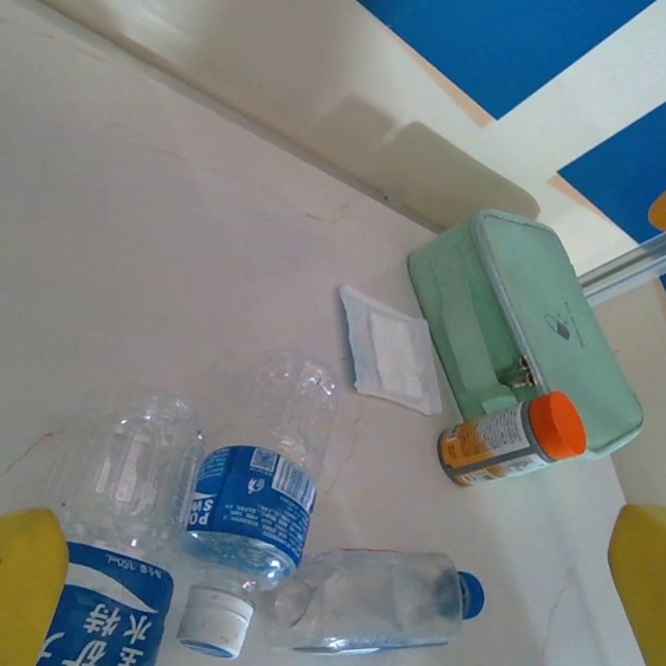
The white packet: which way does the mint-green case at x=502, y=301 have to move to get there, right or left?
a: left
b: right

a

For a robot that picked up the orange-capped jar, which way would it carry it to reach the white packet, left or right in the frame?
a: right
b: left

b

I need the image direction: is the mint-green case at x=502, y=301 up or down from the orange-capped jar in this shot?
a: down
b: up

b

Advancing 0.9 metres: do the gripper fingertips stop short of the mint-green case at x=502, y=301?
a: No
b: Yes

a

